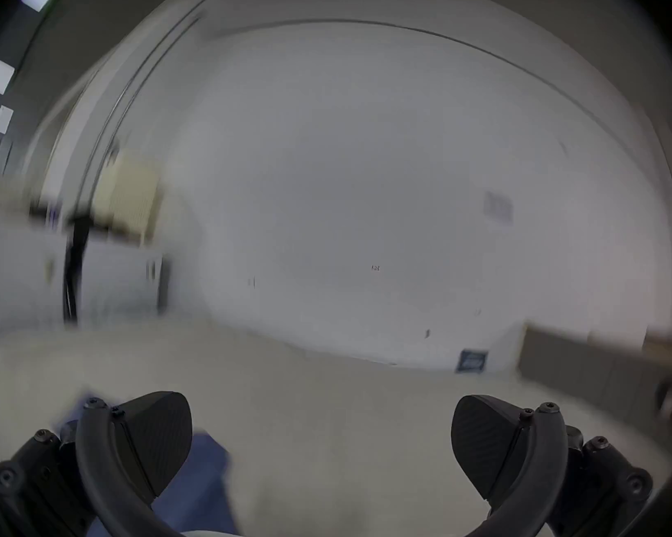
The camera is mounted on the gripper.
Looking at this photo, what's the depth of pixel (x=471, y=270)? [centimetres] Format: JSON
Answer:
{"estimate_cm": 113.0}
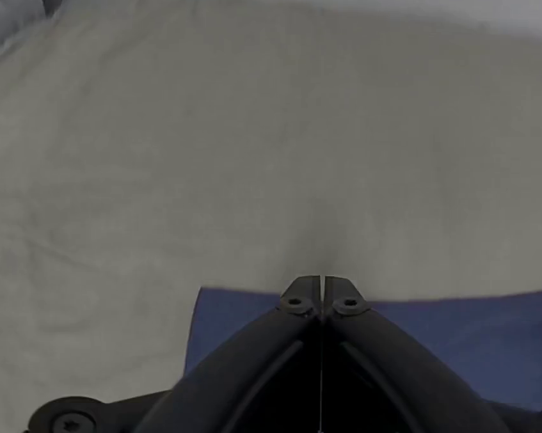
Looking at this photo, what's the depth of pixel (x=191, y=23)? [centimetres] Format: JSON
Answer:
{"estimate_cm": 71.4}
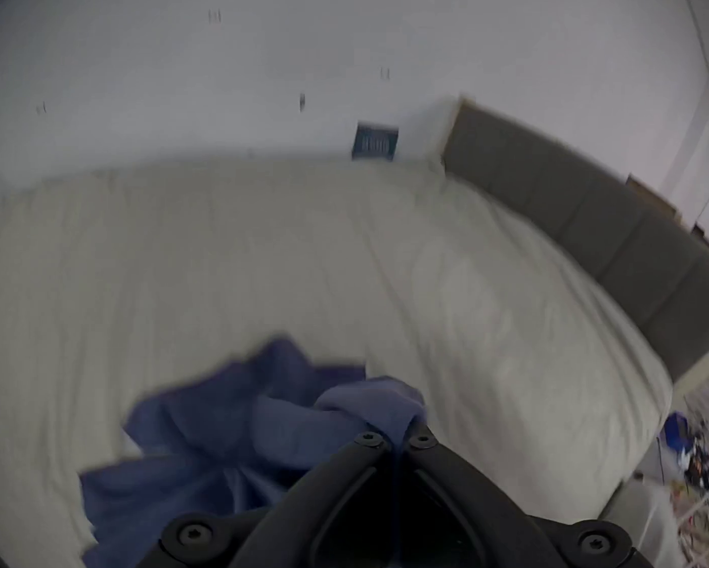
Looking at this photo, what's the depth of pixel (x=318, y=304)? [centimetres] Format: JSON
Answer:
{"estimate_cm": 39.9}
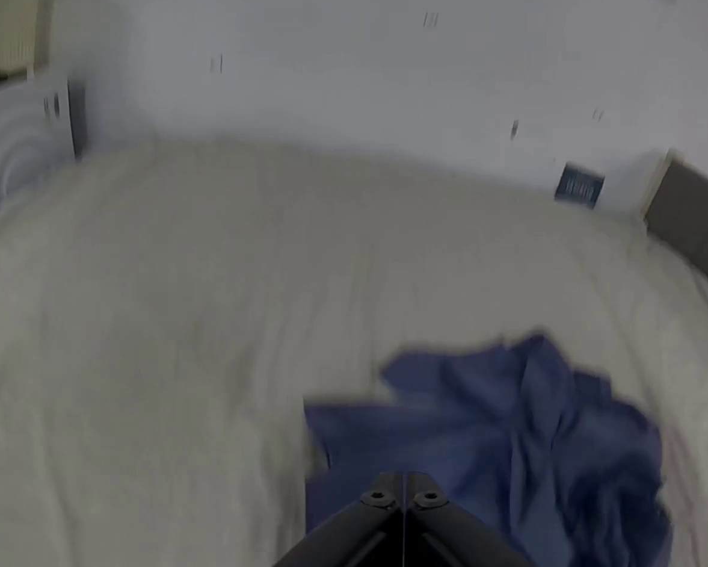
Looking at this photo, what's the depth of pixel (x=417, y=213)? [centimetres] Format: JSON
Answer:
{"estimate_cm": 64.4}
